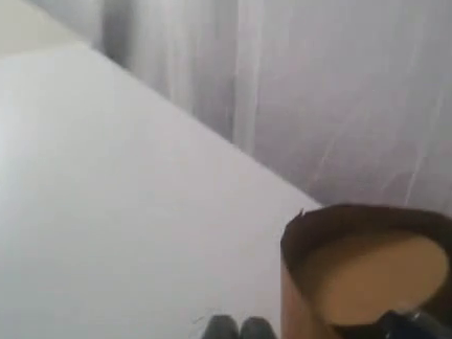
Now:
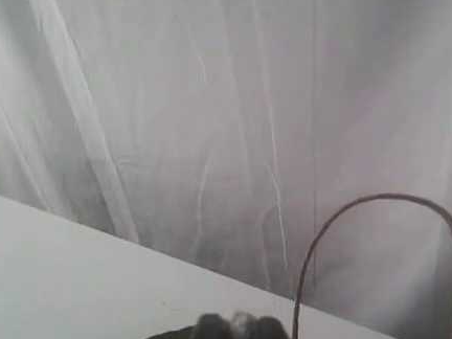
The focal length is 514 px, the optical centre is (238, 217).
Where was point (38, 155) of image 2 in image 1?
[185, 60]
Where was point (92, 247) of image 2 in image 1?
[216, 155]
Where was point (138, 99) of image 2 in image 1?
[312, 28]
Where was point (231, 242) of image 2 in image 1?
[346, 196]
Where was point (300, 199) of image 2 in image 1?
[441, 171]
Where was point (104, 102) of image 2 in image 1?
[275, 22]
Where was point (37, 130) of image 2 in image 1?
[195, 35]
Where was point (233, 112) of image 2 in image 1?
[409, 64]
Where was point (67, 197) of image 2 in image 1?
[197, 108]
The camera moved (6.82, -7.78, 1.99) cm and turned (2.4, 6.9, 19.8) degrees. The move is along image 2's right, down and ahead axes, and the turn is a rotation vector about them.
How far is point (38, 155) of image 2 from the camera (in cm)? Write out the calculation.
Same point in image 1: (185, 60)
Lens distortion: small
Without the rotation = (185, 60) rotated by (-2.4, -6.9, -19.8) degrees = (76, 117)
Shift in x = 76 - 38 = 38 px
Pixels from centre = 76 - 238 = -162 px
Depth = (focal length * move right - pixels from centre * move ahead) / shift = (514 * 6.82 - (-162) * 1.99) / 38 = (3505.48 - (-322.38)) / 38 = 3827.86 / 38 = 100.7 cm
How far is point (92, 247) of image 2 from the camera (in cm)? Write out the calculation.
Same point in image 1: (216, 155)
Lens distortion: small
Without the rotation = (216, 155) rotated by (-2.4, -6.9, -19.8) degrees = (138, 198)
Shift in y = 198 - 247 = -49 px
Pixels from centre = 198 - 217 = -19 px
Depth = (focal length * move down - pixels from centre * move ahead) / shift = (514 * (-7.78) - (-19) * 1.99) / (-49) = (-3998.92 - (-37.81)) / (-49) = -3961.11 / (-49) = 80.8 cm
